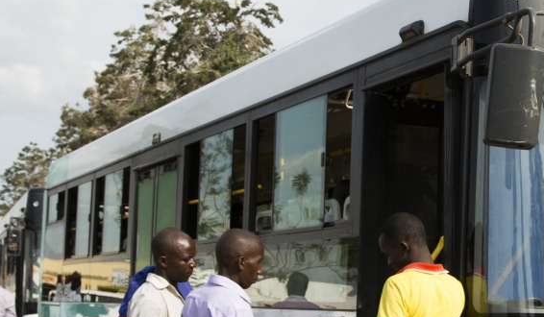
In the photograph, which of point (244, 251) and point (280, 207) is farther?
point (280, 207)

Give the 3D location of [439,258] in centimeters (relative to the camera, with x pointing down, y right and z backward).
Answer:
(51, 84, -510)

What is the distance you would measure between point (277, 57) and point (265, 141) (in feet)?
1.97

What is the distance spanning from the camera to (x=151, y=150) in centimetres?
935

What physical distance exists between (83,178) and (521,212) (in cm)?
808

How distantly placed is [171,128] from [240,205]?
1.87m

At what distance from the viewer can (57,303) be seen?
12108mm

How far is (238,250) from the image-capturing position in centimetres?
479

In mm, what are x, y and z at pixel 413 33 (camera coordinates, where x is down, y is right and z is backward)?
(-649, 732, -5283)

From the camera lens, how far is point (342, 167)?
5.92 metres

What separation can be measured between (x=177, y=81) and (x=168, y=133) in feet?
67.3

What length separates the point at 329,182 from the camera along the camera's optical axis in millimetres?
6054

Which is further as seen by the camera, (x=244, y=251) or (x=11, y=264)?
(x=11, y=264)

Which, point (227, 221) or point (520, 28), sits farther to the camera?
point (227, 221)

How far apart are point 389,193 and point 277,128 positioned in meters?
1.33

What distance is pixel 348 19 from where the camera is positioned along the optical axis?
6.20 meters

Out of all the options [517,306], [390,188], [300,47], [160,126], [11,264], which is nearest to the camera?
[517,306]

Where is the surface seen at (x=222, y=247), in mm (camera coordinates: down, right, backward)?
(415, -229, -4804)

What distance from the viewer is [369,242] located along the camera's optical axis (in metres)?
5.61

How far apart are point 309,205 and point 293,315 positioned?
703mm

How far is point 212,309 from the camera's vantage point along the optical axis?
4.62m

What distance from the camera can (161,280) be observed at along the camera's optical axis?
18.6ft

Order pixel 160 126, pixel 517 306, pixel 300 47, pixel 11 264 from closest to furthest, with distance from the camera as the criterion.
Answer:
pixel 517 306
pixel 300 47
pixel 160 126
pixel 11 264
